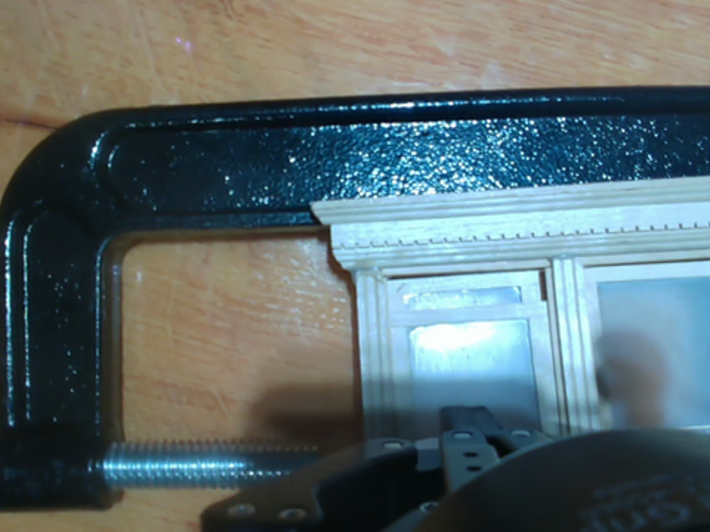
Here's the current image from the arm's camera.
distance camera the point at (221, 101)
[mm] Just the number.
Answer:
245
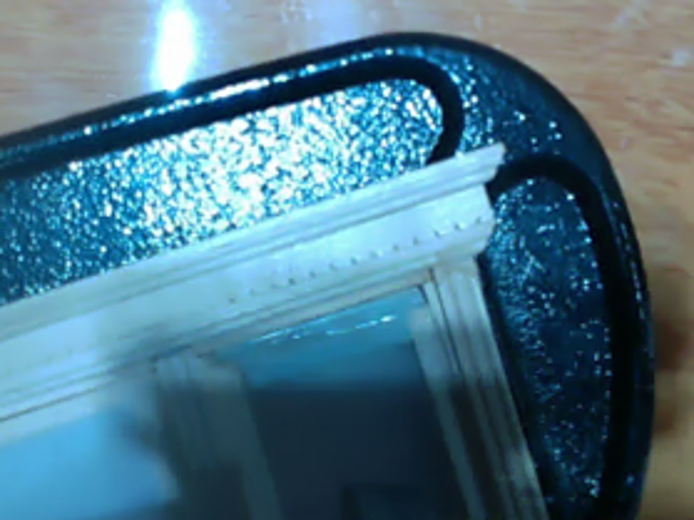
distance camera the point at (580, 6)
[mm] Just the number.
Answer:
282
